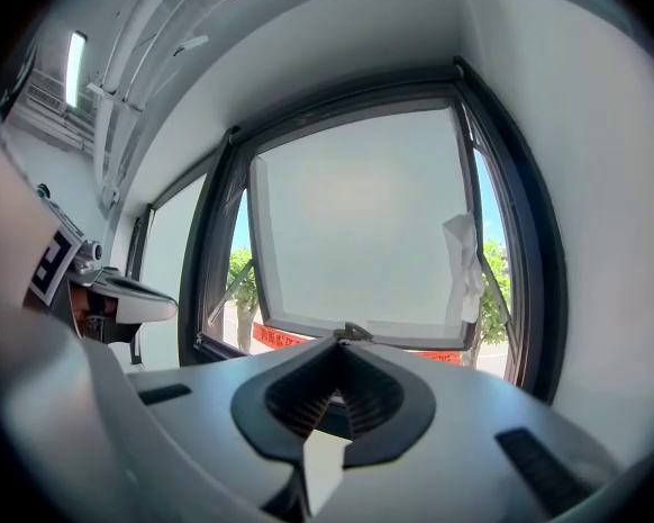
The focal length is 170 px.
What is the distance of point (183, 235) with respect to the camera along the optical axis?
3.160ft

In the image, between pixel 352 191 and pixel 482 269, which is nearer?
pixel 482 269

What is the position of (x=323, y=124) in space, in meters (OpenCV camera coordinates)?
(-0.020, -0.463, 0.473)

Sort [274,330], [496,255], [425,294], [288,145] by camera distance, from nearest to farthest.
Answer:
[496,255] < [425,294] < [288,145] < [274,330]

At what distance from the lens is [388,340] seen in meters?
0.52

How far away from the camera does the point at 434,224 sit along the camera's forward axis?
0.42 meters

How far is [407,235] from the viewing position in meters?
0.46

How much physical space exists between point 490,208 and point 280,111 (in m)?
0.70

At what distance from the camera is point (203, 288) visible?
1.627ft

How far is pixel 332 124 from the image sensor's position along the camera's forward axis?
474 mm

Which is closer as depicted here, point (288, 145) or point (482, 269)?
point (482, 269)

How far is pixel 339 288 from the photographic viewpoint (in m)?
0.58

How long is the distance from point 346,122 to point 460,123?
35.5cm

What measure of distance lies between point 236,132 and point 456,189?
819 millimetres

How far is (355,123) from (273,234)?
515mm

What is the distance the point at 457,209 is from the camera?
0.39 m

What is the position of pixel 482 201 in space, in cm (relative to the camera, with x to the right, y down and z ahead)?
(40.7, -15.2, 32.6)

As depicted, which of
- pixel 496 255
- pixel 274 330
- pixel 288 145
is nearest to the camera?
pixel 496 255

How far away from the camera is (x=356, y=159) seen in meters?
0.49

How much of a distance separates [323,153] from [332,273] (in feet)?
1.40

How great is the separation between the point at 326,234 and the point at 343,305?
256mm

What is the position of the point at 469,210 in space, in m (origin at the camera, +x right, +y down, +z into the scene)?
(0.390, -0.135, 0.365)
